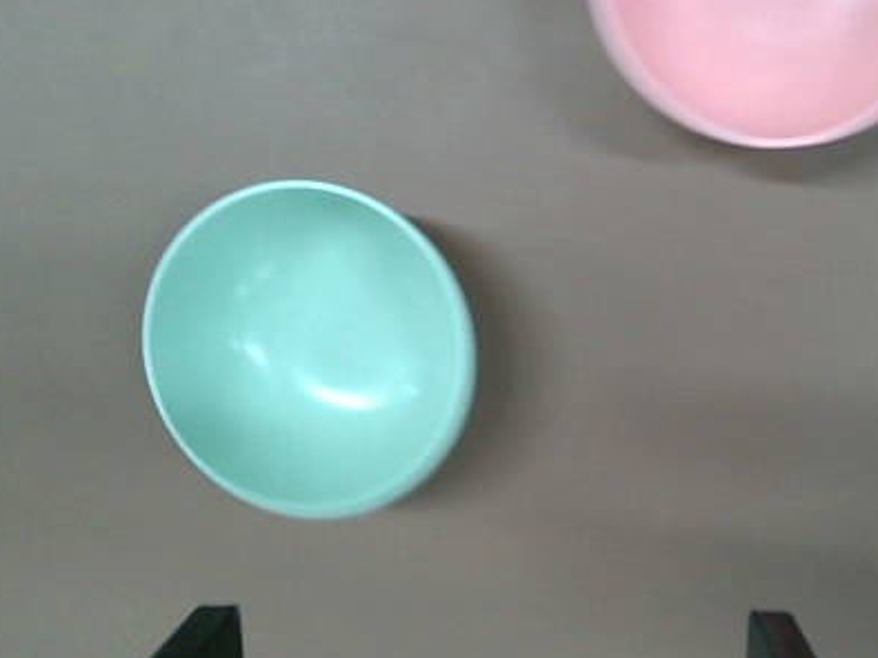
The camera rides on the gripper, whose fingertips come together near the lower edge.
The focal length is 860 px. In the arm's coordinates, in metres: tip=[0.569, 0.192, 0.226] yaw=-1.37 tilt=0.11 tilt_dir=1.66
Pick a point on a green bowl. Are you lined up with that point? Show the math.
Green bowl: pixel (310, 334)
Spot straight below the gripper: (585, 397)
Offset right in the picture: about -0.126 m
Offset up in the picture: about 0.029 m
Picture right, in the arm's axes = (cos(yaw), sin(yaw)) = (cos(-1.37), sin(-1.37)) = (0.199, -0.980)
Picture up, in the arm's axes = (-sin(yaw), cos(yaw)) = (0.980, 0.199)
Move = offset right * picture right + offset up * picture up = -0.126 * (0.199, -0.980) + 0.029 * (0.980, 0.199) = (0.003, 0.129) m
New position = tip + move = (0.569, 0.192) + (0.003, 0.129) = (0.572, 0.321) m
Distance to move = sqrt(0.003^2 + 0.129^2) = 0.129 m
Lined up (within 0.02 m)? 0.129 >= 0.02, so no
